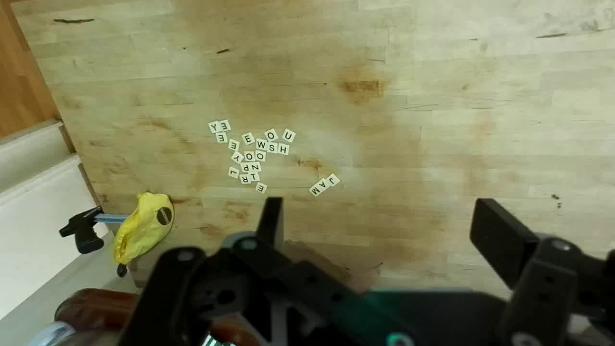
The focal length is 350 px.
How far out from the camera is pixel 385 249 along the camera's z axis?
63.5 centimetres

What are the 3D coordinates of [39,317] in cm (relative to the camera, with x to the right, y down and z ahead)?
(-120.5, 63.6, 157.1)

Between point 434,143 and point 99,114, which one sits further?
point 99,114

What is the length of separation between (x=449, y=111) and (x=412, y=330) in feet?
1.56

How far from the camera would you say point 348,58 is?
49.7 centimetres

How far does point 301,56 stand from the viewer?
0.51 m

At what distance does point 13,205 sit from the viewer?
1461 mm

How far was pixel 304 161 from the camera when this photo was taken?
1.947 ft

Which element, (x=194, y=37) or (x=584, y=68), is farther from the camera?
(x=194, y=37)

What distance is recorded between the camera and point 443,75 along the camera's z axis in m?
0.48

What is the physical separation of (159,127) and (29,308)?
5.023 ft

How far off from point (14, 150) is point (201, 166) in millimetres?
1442

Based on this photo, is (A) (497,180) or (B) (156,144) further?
(B) (156,144)

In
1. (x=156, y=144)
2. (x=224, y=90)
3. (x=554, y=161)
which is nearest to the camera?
(x=554, y=161)

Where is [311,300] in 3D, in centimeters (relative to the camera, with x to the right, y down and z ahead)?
(0.0, 3.0, 8.3)

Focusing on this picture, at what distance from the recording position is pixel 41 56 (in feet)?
2.08

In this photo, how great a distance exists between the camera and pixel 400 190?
573 mm

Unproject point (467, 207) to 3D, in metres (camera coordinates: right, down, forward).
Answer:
(0.249, 0.053, 0.557)

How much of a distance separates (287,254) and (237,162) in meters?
0.21

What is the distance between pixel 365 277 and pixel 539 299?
621mm

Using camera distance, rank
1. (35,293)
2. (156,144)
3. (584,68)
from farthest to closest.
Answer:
(35,293) > (156,144) > (584,68)

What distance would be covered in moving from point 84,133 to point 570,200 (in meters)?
0.85

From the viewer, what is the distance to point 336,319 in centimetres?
7.6
